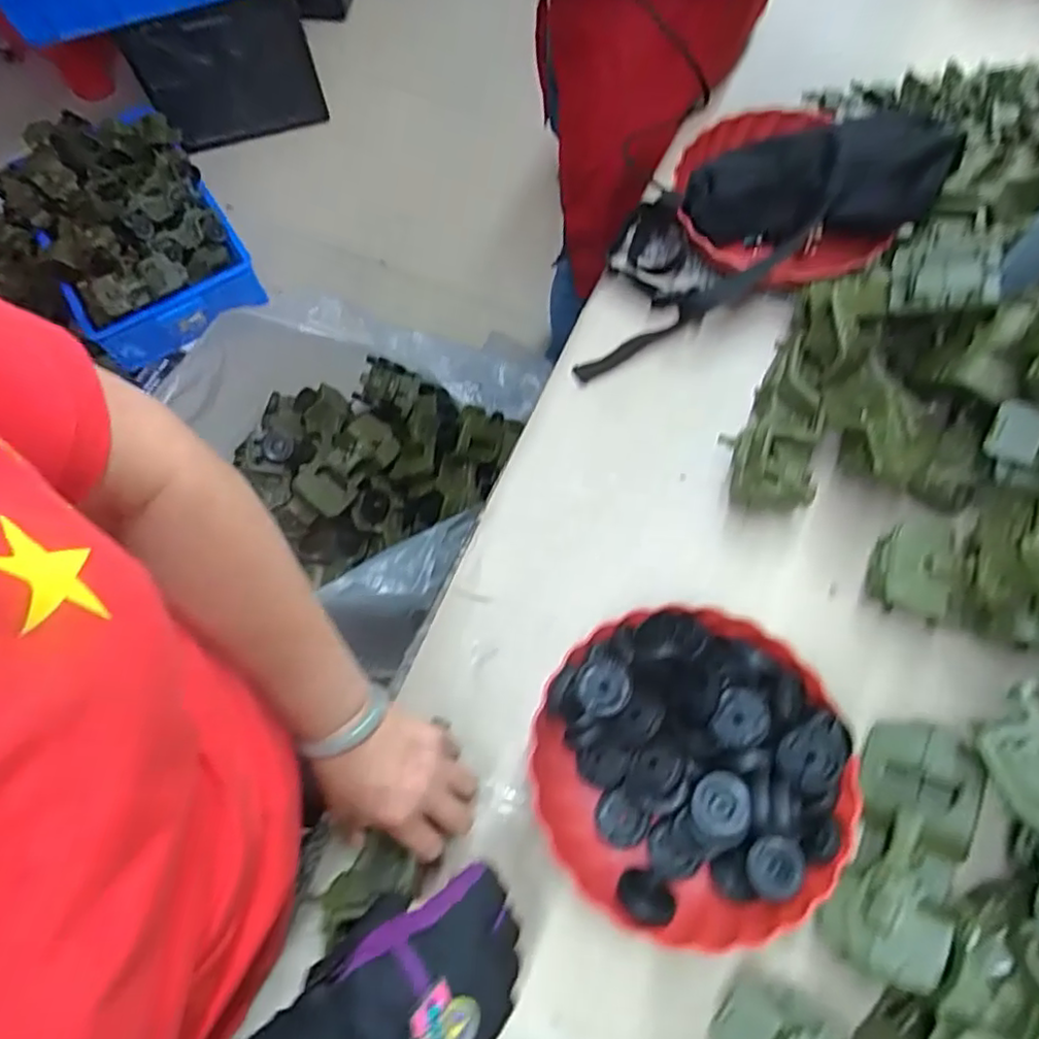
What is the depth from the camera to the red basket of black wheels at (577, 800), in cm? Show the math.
Edge pixels: (695, 606), (695, 953)
Real size parallel to the image plane ≈ 26.7 cm
Apparent size = 953 - 606 = 347 px
Focal length ≈ 650 px
Distance from the camera = focal length * real size / apparent size = 650 * 26.7 / 347 = 50.0 cm
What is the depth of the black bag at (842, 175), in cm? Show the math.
Edge pixels: (684, 188), (956, 166)
Real size parallel to the image plane ≈ 28.3 cm
Apparent size = sqrt((956 - 684)^2 + (188 - 166)^2) = 273 px
Distance from the camera = focal length * real size / apparent size = 650 * 28.3 / 273 = 67.4 cm
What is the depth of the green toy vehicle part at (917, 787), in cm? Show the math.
Edge pixels: (938, 724), (938, 854)
Real size parallel to the image plane ≈ 9.9 cm
Apparent size = 854 - 724 = 130 px
Distance from the camera = focal length * real size / apparent size = 650 * 9.9 / 130 = 49.5 cm
